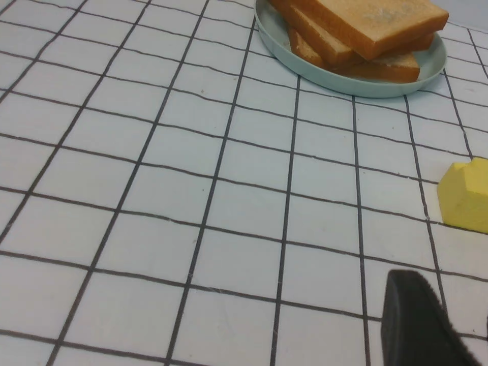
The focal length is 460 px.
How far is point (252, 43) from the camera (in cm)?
40.8
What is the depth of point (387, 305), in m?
0.12
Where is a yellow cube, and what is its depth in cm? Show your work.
Position in the image: (477, 195)
Edge pixels: (470, 229), (485, 158)
Apparent size = √((485 - 470)² + (229 - 158)²) = 73 px
Physical size ≈ 4.9 cm
Distance from the camera = focal length · physical size / apparent size = 460 · 4.9 / 73 = 30.9 cm
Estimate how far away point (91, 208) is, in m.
0.26
